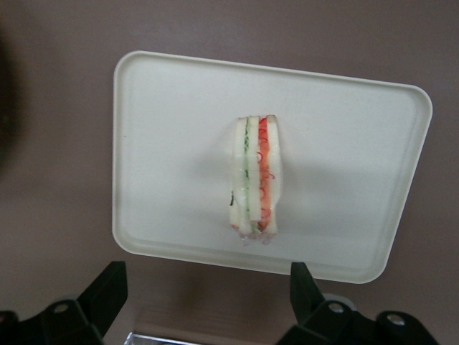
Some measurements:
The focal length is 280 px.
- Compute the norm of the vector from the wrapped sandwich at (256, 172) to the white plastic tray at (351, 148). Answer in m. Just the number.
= 0.134
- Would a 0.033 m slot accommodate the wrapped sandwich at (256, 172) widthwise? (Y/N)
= N
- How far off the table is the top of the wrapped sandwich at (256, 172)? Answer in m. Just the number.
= 0.066
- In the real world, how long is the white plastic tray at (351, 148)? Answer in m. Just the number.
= 0.386
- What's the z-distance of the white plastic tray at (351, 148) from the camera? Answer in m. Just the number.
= 0.347
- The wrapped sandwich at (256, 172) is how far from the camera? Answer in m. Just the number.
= 0.306
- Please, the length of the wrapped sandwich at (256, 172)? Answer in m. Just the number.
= 0.145
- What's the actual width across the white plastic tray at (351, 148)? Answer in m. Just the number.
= 0.269
